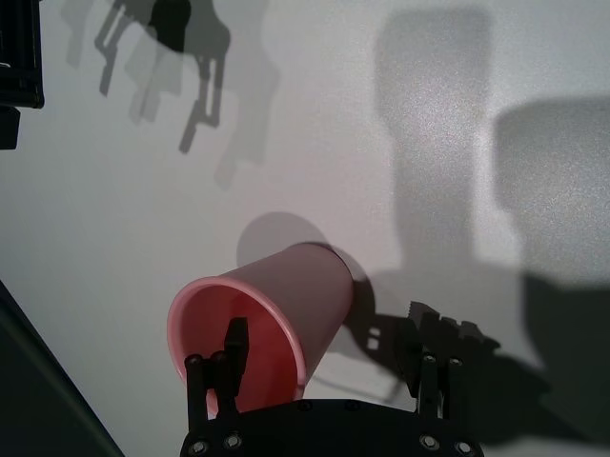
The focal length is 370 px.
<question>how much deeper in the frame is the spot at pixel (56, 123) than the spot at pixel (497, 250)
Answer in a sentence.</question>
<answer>It's 12.5 centimeters deeper.</answer>
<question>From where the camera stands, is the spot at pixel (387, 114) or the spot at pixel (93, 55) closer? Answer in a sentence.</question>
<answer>The spot at pixel (387, 114) is nearer.</answer>
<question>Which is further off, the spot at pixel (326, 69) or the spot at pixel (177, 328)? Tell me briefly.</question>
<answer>the spot at pixel (326, 69)</answer>
